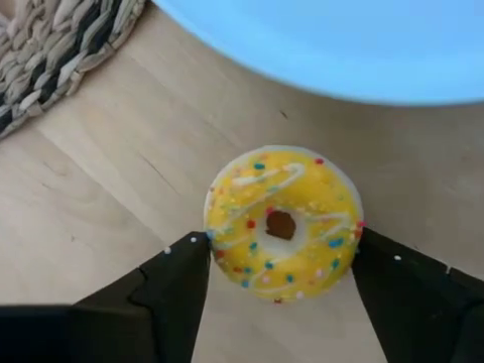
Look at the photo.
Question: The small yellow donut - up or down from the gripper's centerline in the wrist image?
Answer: Up.

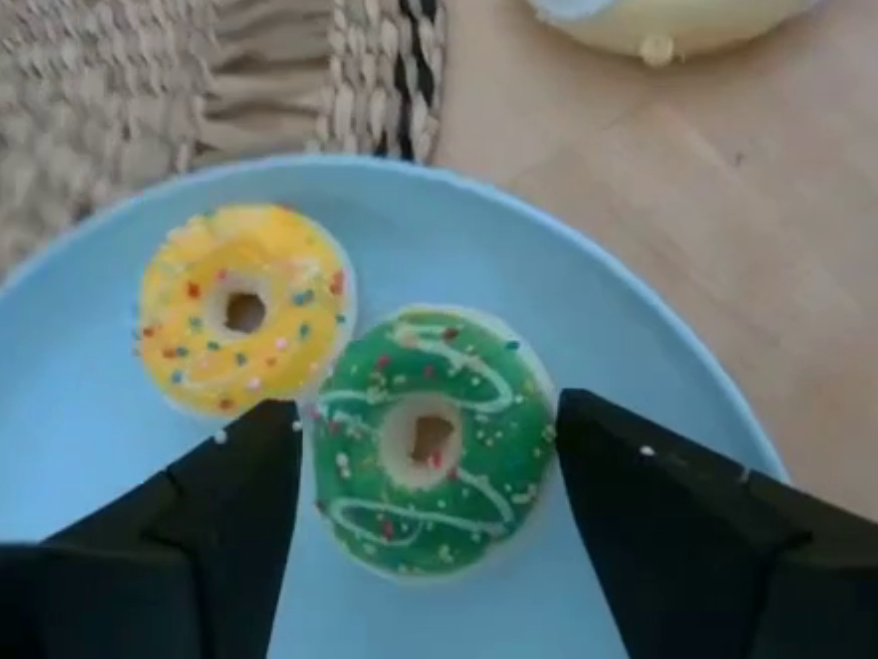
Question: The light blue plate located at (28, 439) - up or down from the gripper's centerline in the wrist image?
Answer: Down.

